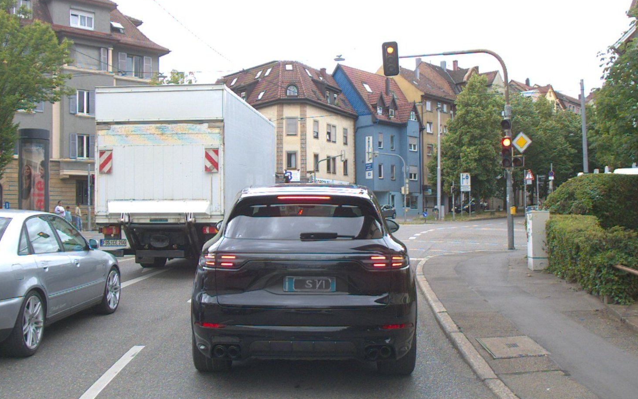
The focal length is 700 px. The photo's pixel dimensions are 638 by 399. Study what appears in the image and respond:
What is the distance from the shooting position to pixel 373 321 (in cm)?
560

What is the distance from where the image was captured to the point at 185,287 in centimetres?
1217

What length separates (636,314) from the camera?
7.81 m

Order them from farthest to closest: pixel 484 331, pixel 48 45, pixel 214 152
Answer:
pixel 48 45 → pixel 214 152 → pixel 484 331

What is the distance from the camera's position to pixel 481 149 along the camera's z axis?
211ft

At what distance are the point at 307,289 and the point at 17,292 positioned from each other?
284cm

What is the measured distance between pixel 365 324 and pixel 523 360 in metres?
1.91

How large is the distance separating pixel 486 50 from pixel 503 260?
25.4 ft

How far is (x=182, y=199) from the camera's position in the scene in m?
13.1

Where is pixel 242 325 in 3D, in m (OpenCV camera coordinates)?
(-0.61, 0.97, 5.62)

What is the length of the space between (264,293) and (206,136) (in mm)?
7871

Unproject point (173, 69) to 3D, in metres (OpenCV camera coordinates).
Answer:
(-11.09, -9.47, 53.31)

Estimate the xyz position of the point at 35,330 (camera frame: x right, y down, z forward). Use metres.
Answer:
(-2.76, 1.22, 6.75)

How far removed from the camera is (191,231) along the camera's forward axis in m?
13.1

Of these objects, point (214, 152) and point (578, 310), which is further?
point (214, 152)

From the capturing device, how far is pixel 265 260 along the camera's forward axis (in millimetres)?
5503

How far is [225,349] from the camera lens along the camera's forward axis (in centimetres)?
553

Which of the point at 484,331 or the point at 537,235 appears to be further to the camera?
the point at 537,235

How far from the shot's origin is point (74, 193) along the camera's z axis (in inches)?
2084

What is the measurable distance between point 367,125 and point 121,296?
7000cm

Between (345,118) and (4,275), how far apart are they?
72.2 metres

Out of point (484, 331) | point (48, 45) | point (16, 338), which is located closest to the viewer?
point (16, 338)
